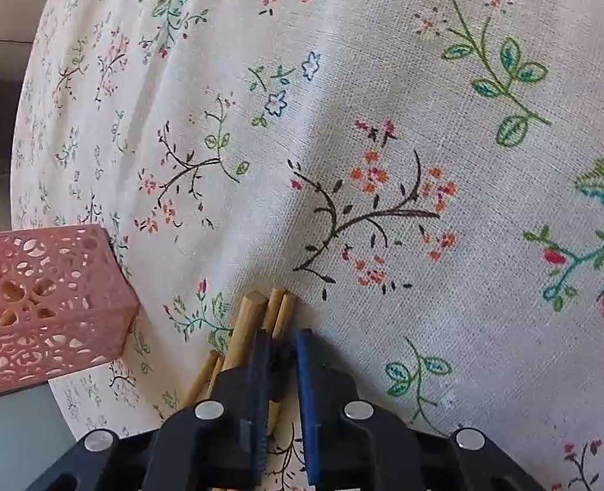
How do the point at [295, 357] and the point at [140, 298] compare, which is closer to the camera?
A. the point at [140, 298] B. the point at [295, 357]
B. the point at [295, 357]
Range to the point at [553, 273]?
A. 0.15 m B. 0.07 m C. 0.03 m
B. 0.07 m
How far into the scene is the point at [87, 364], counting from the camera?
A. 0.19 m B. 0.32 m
A. 0.19 m
